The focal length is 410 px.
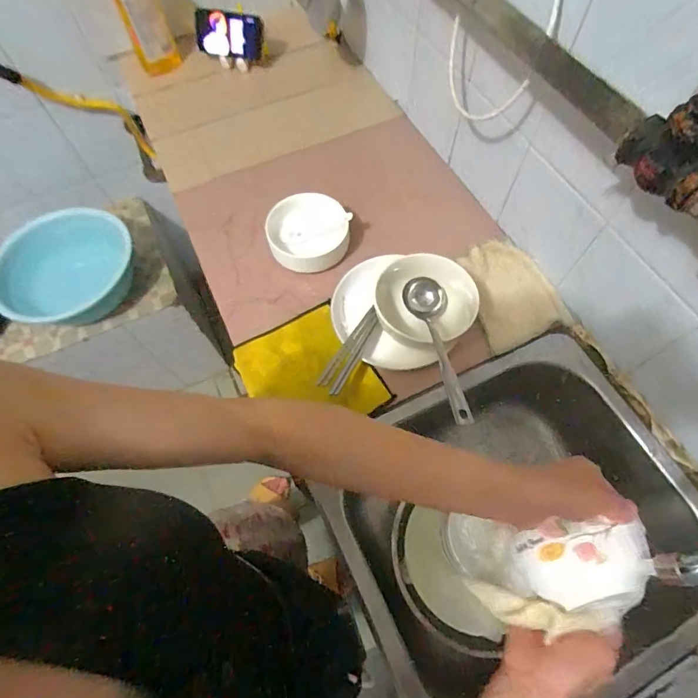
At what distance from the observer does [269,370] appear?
1.857ft

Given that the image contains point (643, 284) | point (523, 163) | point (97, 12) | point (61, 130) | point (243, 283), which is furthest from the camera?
point (61, 130)

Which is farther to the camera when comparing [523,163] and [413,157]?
[413,157]

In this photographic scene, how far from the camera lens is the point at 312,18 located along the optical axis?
0.804 meters

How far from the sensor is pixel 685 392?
18.47 inches

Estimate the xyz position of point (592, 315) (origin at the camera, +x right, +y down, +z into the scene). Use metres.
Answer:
(0.332, -0.045, 0.557)

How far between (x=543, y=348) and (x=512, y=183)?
0.247 metres

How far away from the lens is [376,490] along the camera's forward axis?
337mm

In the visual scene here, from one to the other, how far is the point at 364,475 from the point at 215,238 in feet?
1.699

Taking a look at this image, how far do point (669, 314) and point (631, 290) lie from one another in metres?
0.050

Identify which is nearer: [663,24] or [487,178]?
[663,24]

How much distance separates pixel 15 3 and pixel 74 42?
9.3 centimetres

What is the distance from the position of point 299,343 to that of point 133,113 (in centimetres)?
76.2

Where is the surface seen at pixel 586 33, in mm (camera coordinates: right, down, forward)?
(241, -320, 415)

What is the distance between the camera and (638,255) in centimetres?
46.0

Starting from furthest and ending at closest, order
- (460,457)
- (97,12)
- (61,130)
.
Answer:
(61,130) > (97,12) > (460,457)

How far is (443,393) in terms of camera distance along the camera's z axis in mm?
549

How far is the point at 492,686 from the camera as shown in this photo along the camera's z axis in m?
0.332

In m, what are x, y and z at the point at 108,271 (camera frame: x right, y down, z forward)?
(-0.633, -0.205, 1.079)

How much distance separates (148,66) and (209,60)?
13.0 cm

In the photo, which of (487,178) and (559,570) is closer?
(559,570)

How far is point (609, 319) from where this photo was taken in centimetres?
53.3

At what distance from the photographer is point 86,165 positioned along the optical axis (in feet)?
3.313
